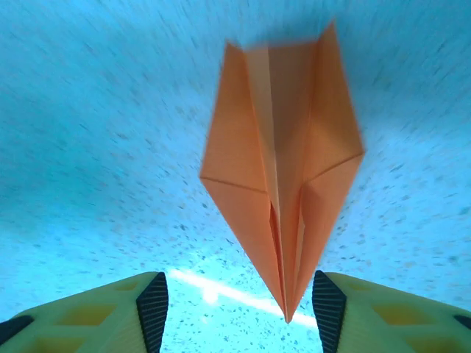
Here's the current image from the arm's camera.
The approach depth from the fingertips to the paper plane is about 4 inches.
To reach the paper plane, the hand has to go right.
